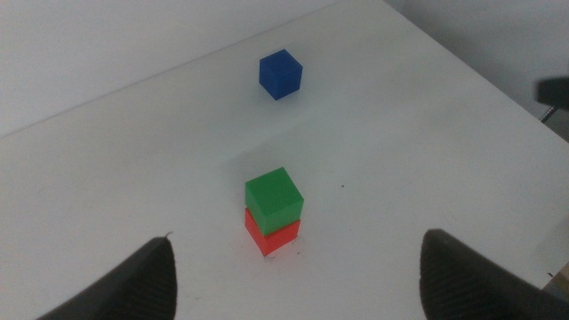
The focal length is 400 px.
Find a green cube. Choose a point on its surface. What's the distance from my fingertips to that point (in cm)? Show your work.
Where the fingertips would meet: at (301, 258), depth ≈ 11.9 cm
Green cube: at (273, 198), depth ≈ 43.6 cm
Ahead = object depth - fingertip depth = 43.6 - 11.9 = 31.7 cm
Right of the fingertips ≈ -2.1 cm
Down from the fingertips ≈ 1.1 cm
Straight-line distance = sqrt(ahead^2 + right^2 + down^2) = sqrt(31.7^2 + (-2.1)^2 + 1.1^2) = 31.8 cm
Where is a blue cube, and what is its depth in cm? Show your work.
Position in the image: (279, 67)
Edges: (261, 83), (300, 64)
Apparent span = sqrt((300 - 261)^2 + (83 - 64)^2) = 43 px
Real span ≈ 7.4 cm
Depth = focal length * real span / apparent span = 400 * 7.4 / 43 = 68.8 cm
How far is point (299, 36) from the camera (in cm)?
76.2
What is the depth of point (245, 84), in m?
0.68
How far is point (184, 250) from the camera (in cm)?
51.1
